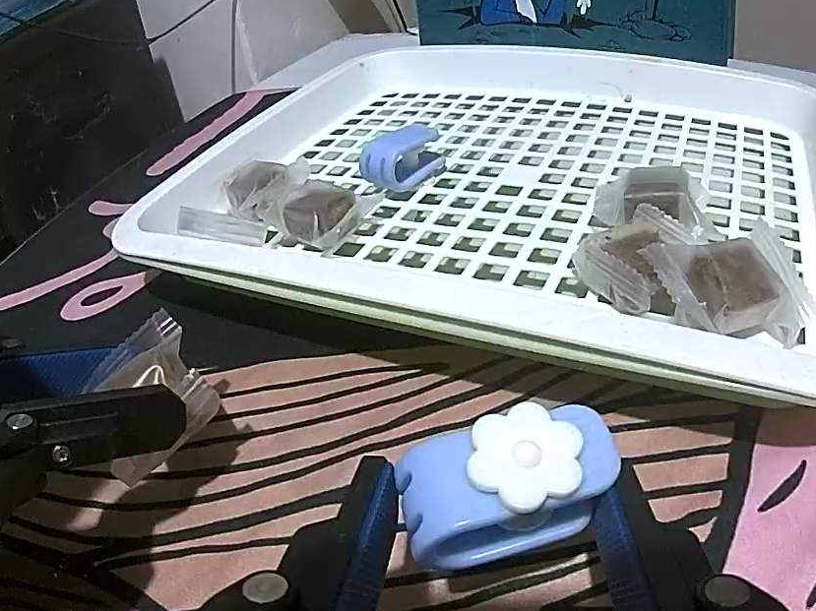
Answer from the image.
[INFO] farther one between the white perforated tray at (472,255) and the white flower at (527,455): the white perforated tray
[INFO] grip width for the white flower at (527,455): 2 cm
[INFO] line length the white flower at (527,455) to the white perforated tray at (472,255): 14 cm
